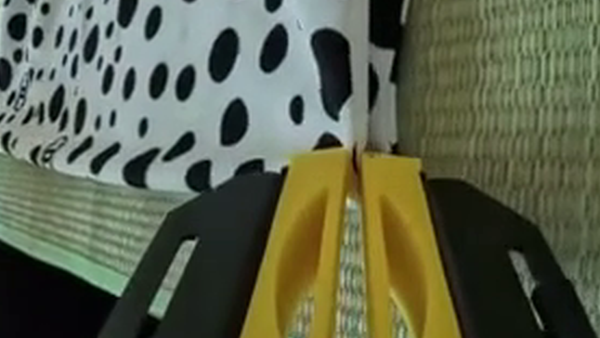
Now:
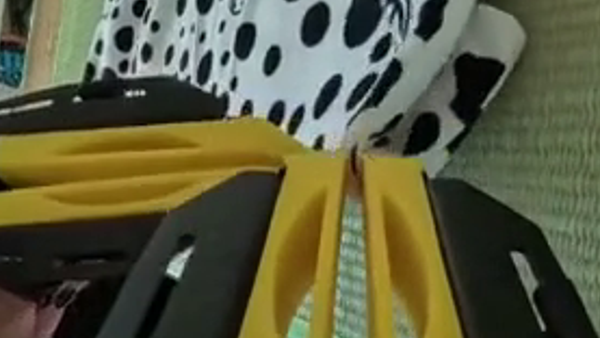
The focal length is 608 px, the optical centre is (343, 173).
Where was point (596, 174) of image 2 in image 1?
[493, 87]
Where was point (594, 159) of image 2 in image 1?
[490, 71]
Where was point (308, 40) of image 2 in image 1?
out of view
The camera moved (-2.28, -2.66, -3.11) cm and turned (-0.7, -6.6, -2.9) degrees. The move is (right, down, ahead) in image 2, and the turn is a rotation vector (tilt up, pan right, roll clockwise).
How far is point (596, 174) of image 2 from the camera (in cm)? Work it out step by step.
Match in image 1: (493, 87)
Lens distortion: too large to triangulate
Estimated depth: about 21.2 cm
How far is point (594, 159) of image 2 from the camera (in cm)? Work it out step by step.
Match in image 1: (490, 71)
Lens distortion: too large to triangulate
Estimated depth: about 21.3 cm
